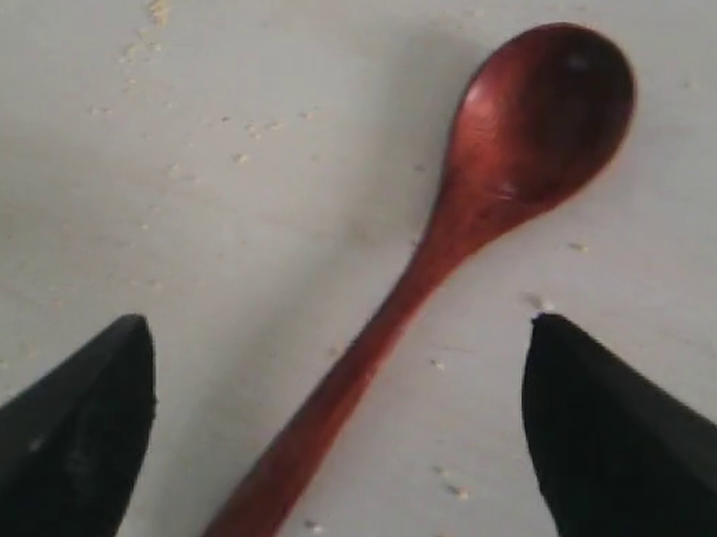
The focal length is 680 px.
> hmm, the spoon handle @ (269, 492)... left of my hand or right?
Left.
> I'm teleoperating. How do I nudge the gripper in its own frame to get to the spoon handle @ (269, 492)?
0.018 m left; 0.063 m down; 0.034 m forward.
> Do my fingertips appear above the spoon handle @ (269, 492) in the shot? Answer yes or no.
Yes.
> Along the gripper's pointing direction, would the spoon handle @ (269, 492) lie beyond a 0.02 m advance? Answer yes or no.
Yes.
